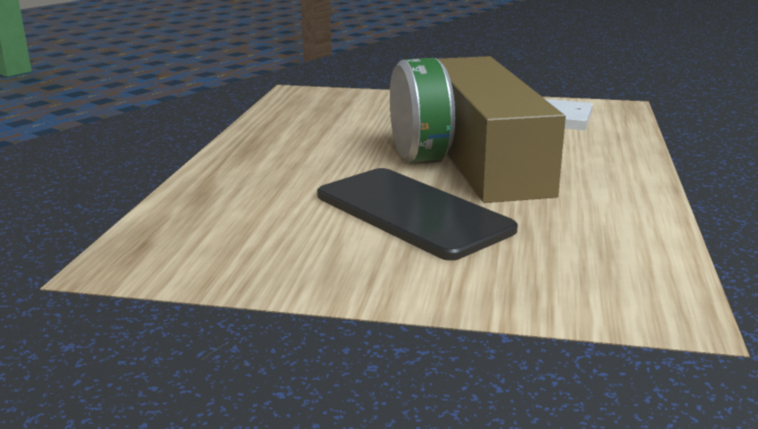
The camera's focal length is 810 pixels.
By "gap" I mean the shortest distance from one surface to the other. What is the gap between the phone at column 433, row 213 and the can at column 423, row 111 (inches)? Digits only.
0.9
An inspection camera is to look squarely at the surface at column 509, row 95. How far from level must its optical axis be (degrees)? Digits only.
90
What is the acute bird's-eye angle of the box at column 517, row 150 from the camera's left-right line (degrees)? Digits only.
81
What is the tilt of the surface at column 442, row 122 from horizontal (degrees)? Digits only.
88
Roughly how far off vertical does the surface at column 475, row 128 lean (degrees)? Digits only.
0
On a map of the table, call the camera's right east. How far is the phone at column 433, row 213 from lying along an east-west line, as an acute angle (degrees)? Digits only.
49
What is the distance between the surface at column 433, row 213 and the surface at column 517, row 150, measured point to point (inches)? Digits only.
3.2
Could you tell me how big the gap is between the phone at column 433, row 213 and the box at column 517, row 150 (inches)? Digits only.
0.7
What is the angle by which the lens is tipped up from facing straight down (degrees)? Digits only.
66
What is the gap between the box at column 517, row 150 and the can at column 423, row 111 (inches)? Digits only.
0.2
